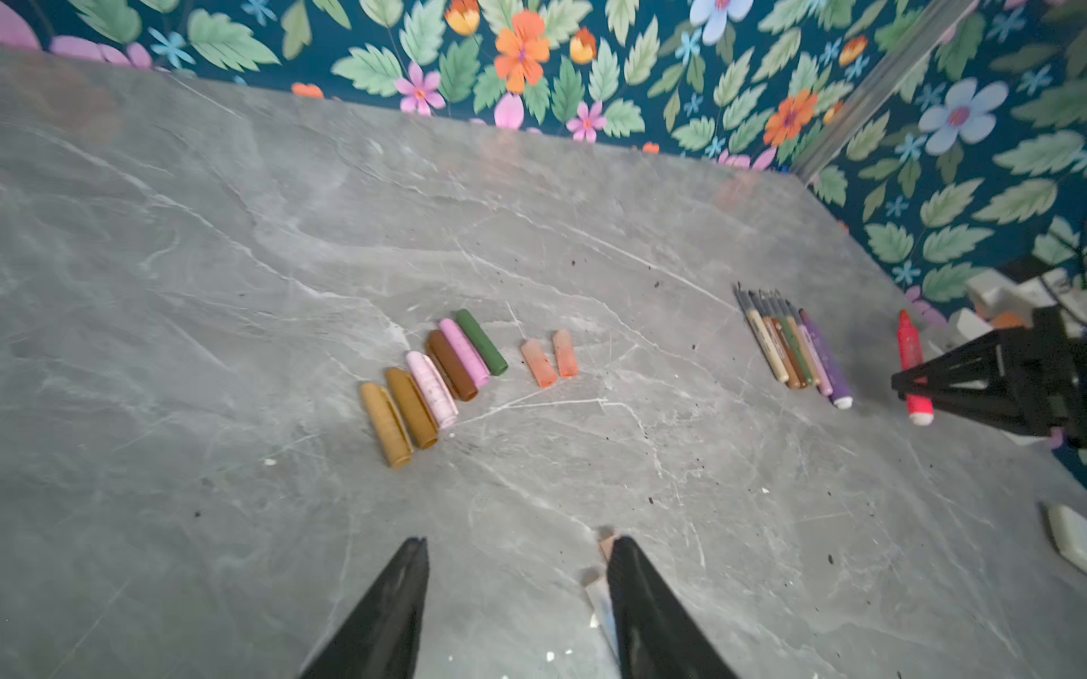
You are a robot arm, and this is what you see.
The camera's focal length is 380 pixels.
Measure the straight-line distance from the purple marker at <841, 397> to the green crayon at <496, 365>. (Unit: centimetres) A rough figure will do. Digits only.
36
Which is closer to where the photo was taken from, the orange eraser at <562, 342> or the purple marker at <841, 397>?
orange eraser
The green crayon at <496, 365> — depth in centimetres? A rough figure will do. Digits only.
29
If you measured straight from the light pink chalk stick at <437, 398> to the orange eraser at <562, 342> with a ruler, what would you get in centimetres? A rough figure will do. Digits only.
12
